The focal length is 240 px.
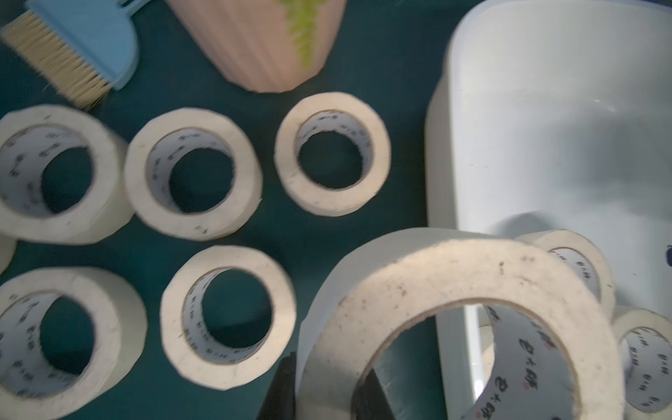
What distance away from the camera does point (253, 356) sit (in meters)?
0.205

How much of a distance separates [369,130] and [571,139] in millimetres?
276

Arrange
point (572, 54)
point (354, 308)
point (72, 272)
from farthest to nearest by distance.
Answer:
point (572, 54) > point (72, 272) > point (354, 308)

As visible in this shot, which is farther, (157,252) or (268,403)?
(157,252)

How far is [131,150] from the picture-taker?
21.1 centimetres

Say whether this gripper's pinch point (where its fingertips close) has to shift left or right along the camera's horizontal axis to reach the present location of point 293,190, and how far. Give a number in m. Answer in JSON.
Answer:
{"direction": "left", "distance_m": 0.037}

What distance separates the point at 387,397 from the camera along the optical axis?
0.247 metres

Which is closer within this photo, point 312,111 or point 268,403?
point 268,403

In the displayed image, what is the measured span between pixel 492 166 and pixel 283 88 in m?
0.261

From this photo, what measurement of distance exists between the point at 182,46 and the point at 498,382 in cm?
38.0

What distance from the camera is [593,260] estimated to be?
0.250m

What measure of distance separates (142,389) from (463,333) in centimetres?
29.3

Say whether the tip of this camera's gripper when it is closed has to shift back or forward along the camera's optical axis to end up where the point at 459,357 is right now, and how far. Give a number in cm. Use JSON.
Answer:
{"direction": "forward", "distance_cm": 9.6}

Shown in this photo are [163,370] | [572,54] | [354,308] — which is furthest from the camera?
[572,54]

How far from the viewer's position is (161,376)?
22.6cm

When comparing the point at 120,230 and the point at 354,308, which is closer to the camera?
the point at 354,308

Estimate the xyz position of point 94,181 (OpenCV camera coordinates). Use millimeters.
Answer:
(-208, -30, 204)

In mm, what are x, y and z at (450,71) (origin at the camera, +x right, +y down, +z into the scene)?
(96, -112, 191)

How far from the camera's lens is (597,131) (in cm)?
30.6

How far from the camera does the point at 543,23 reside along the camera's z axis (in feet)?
0.762

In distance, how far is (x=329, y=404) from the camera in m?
0.067

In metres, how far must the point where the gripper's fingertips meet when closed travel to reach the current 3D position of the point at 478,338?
0.135

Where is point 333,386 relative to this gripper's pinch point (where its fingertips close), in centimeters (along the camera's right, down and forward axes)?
(0.0, -0.6, -2.9)

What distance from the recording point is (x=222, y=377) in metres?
0.201

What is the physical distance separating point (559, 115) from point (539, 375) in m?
0.355

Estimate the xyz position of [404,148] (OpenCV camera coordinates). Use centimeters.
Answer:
(8.4, -7.5, 27.6)

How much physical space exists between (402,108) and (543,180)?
0.195 metres
